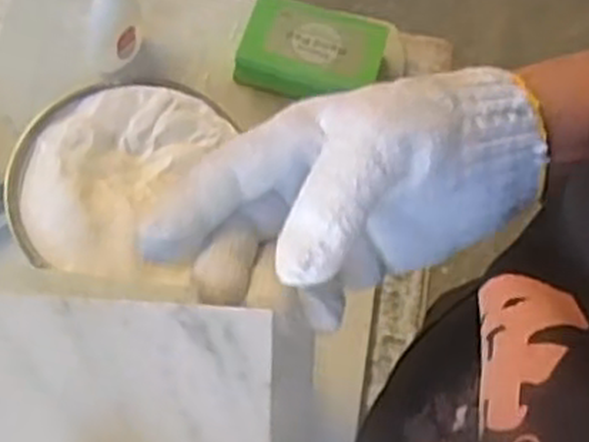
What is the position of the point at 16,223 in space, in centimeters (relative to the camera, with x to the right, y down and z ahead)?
(-16.1, 0.2, 48.0)

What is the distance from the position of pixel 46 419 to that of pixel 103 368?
2.6 cm

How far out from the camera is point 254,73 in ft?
1.871

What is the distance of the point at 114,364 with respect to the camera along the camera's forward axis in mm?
296

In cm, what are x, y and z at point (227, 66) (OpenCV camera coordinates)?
(-4.7, -10.9, 59.4)

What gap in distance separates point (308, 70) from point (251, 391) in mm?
309

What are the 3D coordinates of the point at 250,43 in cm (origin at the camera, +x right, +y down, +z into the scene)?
(-2.9, -11.7, 55.9)

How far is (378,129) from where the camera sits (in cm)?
31.5

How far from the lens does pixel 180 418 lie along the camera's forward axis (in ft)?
0.973

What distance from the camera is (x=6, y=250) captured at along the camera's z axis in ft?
1.625

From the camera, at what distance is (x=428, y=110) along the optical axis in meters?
0.324

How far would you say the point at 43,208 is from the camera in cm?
48.0

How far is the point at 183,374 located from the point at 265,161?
9.0 cm

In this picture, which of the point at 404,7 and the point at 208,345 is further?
the point at 404,7

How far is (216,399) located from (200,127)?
0.834 feet

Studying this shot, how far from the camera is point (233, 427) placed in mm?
300

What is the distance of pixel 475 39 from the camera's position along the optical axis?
1781 mm

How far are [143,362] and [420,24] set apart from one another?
5.173 ft

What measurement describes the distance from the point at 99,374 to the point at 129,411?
0.016 m
